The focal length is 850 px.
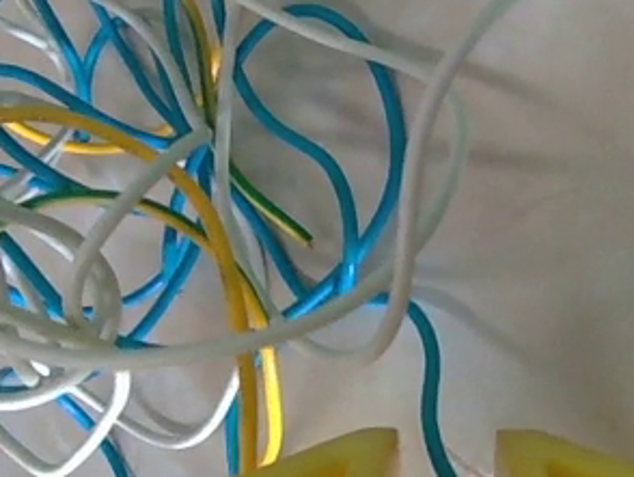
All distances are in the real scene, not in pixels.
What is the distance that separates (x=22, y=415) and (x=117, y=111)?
68 mm

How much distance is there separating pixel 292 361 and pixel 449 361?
29 mm

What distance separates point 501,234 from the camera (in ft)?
0.331

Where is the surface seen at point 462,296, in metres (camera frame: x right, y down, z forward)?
(0.018, 0.007, 0.105)

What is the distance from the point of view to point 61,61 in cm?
16.5

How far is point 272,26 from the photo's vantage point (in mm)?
128

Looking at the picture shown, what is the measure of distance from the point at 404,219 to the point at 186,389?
5.6cm

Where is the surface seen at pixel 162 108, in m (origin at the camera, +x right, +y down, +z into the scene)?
(-0.025, -0.021, 0.144)

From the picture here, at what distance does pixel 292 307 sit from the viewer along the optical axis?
125mm

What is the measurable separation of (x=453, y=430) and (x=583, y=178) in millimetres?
36

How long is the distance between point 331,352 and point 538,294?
3.4 cm

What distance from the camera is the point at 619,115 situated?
8.9 centimetres

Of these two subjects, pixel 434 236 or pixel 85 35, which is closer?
pixel 434 236

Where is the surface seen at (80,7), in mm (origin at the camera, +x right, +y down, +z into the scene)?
(-44, -44, 166)

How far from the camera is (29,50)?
0.176 m

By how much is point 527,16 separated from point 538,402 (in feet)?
0.149

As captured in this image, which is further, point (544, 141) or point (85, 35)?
point (85, 35)

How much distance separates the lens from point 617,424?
91 mm

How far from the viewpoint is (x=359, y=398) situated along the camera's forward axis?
0.119 m

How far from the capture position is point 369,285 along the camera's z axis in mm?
109
